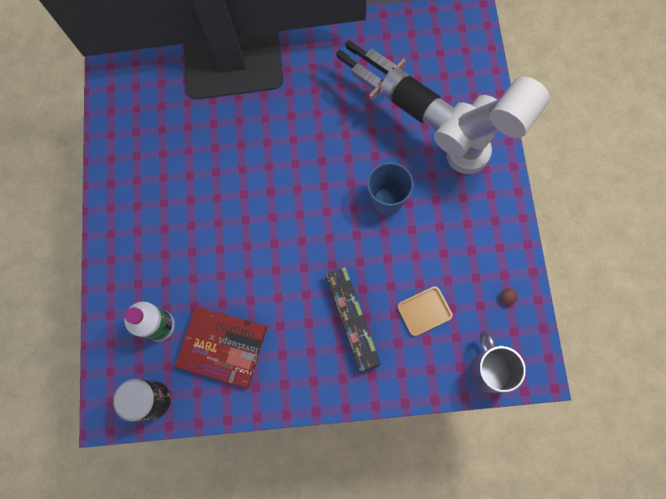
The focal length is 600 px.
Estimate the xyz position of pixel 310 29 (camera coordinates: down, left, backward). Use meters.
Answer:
(-0.507, 0.053, -1.375)

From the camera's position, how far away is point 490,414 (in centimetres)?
177.9

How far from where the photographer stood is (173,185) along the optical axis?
50.84 inches

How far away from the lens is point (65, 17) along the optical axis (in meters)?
1.149

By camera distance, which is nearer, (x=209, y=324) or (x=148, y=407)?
(x=148, y=407)

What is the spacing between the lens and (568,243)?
1901mm

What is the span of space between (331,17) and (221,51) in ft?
0.801

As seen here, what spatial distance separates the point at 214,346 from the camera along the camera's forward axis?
1.179 m

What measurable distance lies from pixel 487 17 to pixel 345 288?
0.712 meters

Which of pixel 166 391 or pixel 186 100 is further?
pixel 186 100

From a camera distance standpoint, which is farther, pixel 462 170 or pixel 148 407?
pixel 462 170

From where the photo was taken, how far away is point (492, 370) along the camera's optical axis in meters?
1.160

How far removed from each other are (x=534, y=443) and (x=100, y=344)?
4.116 ft

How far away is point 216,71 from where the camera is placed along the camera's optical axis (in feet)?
4.415

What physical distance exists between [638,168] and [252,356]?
147.9cm

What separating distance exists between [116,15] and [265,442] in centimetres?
123.0

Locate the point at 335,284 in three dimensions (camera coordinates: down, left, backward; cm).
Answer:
(7.0, -0.4, -118.5)

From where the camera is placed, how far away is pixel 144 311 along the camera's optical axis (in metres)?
1.097

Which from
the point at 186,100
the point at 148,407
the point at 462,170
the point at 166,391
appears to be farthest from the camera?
the point at 186,100

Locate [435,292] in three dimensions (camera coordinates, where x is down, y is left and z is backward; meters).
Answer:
(0.087, -0.208, -1.204)

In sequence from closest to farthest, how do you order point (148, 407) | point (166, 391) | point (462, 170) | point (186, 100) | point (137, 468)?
point (148, 407) → point (166, 391) → point (462, 170) → point (186, 100) → point (137, 468)

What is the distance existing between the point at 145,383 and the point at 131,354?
14.4 centimetres

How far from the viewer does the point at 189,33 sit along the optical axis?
1.239 m
